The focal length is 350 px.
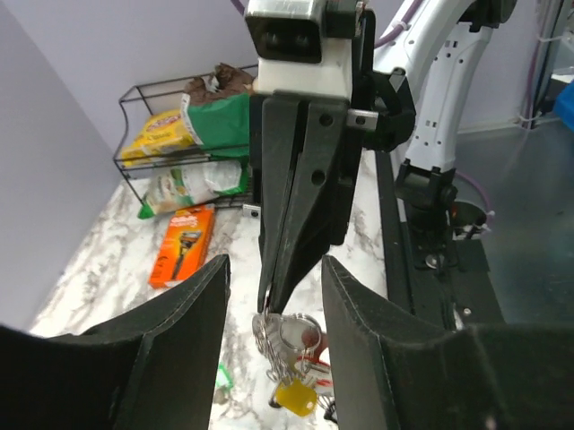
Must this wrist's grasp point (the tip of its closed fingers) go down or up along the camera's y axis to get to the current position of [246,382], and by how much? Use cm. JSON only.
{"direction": "down", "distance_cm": 22.8}

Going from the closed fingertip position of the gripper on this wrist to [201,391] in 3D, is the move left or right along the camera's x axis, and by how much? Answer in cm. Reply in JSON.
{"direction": "left", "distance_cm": 1.8}

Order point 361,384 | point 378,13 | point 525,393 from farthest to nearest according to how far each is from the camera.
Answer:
1. point 378,13
2. point 361,384
3. point 525,393

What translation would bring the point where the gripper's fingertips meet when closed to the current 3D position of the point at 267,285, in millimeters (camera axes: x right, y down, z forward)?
(-6, 18, 44)

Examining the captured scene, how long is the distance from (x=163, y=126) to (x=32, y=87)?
0.966 feet

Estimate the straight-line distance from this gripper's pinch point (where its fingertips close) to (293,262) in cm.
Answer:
5.2

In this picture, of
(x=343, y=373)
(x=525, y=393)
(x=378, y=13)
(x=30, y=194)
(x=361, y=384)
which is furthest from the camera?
(x=30, y=194)

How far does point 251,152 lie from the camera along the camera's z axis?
9.24 inches

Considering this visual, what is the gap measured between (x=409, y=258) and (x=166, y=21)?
678 mm

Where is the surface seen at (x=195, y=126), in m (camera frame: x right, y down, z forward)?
(-0.175, -0.173, 0.655)

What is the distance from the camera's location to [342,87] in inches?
8.38

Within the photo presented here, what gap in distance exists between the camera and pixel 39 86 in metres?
0.78

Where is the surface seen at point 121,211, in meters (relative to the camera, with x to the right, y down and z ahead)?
(-0.435, -0.019, 0.904)

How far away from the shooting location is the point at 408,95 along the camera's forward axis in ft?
1.11

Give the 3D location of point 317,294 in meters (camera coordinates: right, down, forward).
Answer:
(0.047, 0.129, 0.605)

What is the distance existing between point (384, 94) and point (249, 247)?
1.518 ft

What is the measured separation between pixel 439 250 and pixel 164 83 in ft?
2.31

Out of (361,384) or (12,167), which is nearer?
(361,384)

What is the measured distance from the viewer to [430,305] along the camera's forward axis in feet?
1.79

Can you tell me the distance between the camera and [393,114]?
12.71 inches

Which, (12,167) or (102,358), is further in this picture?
(12,167)

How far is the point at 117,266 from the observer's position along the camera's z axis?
0.77 meters

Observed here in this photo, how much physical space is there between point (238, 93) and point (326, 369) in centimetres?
54.5

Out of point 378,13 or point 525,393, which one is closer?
point 525,393

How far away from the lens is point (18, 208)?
71.4cm

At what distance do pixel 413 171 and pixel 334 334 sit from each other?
0.49 metres

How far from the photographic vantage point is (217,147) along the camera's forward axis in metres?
0.69
